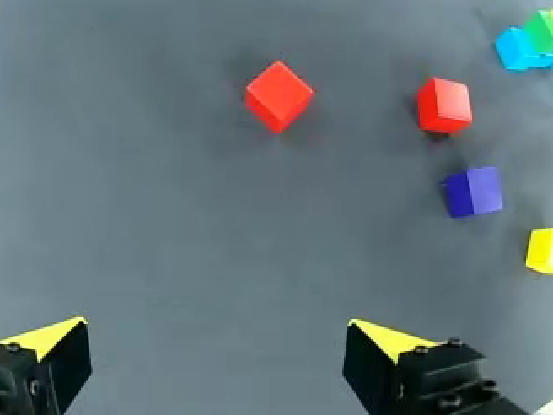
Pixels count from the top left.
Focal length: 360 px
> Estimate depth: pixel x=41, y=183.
about 21.6 cm
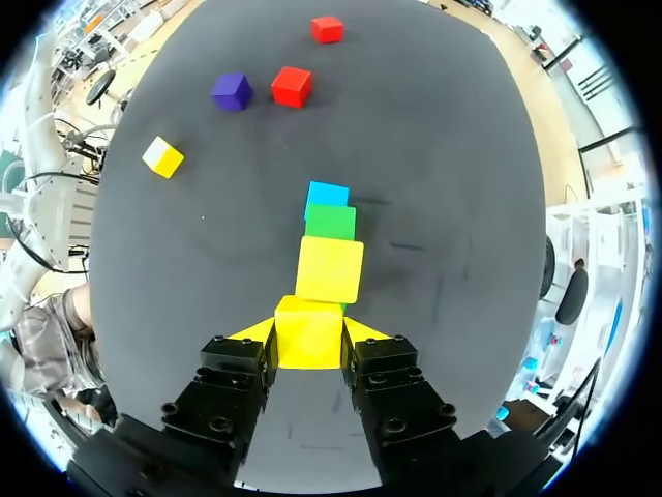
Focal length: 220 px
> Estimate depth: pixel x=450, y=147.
about 18.8 cm
